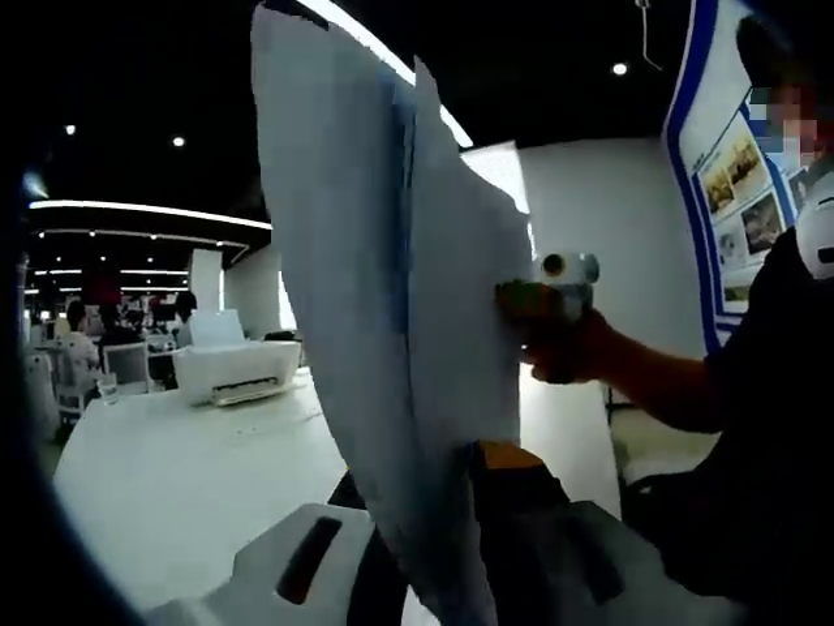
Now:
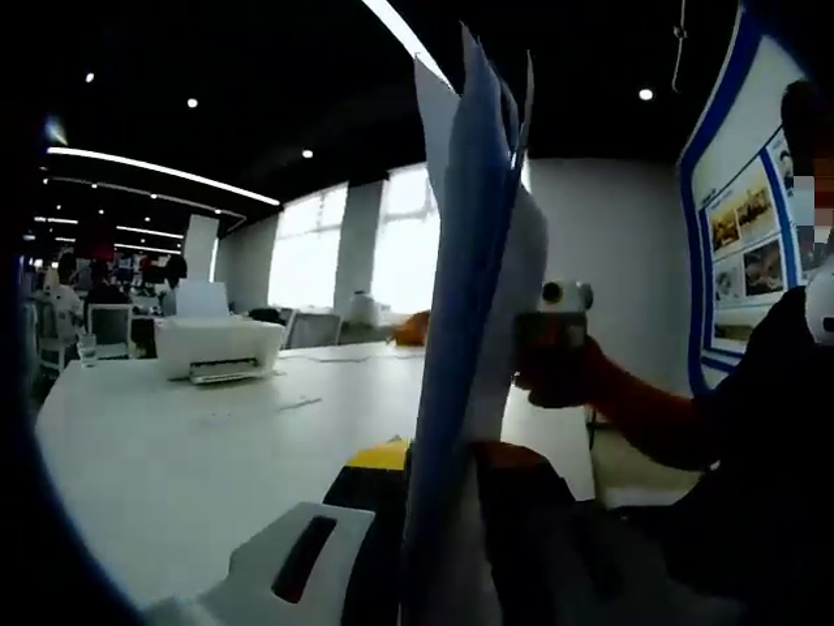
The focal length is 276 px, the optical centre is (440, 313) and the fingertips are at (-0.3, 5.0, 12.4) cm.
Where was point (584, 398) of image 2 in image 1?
[593, 372]
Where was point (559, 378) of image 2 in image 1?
[565, 353]
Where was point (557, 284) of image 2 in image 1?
[558, 256]
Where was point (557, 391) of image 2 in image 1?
[565, 366]
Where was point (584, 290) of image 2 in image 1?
[588, 261]
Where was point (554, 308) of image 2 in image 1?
[555, 280]
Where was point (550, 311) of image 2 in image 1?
[550, 283]
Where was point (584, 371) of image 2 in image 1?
[588, 343]
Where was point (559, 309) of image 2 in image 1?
[560, 281]
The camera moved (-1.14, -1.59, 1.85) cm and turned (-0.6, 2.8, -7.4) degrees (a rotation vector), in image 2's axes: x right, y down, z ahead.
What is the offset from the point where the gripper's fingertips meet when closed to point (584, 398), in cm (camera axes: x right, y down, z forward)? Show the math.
In image 1: (593, 372)
Lens distortion: too large to triangulate
Depth by eye ≈ 29.5 cm
Right of the camera ≈ 17.7 cm
Down from the camera ≈ 10.4 cm
From the fingertips = (right, down, depth) - fingertips = (17.7, 10.4, 29.5) - (-0.3, 5.0, 12.4) = (18.0, 5.4, 17.1) cm
Between the fingers? no
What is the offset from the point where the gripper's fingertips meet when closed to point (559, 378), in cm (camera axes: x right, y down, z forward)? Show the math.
In image 1: (565, 353)
Lens distortion: too large to triangulate
Depth by eye ≈ 27.6 cm
Right of the camera ≈ 13.1 cm
Down from the camera ≈ 7.1 cm
From the fingertips = (right, down, depth) - fingertips = (13.1, 7.1, 27.6) - (-0.3, 5.0, 12.4) = (13.4, 2.1, 15.2) cm
Between the fingers? no
